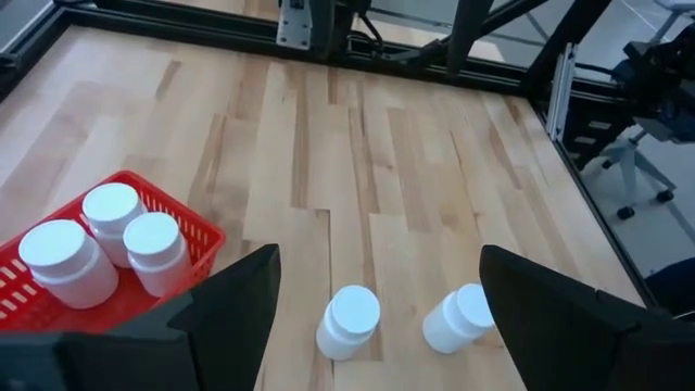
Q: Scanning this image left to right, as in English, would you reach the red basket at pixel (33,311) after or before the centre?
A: Before.
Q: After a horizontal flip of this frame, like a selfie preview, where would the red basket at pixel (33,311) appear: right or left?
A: Right.
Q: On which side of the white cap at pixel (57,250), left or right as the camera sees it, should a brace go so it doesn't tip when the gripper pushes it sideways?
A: Left.
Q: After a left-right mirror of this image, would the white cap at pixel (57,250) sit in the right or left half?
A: Right.
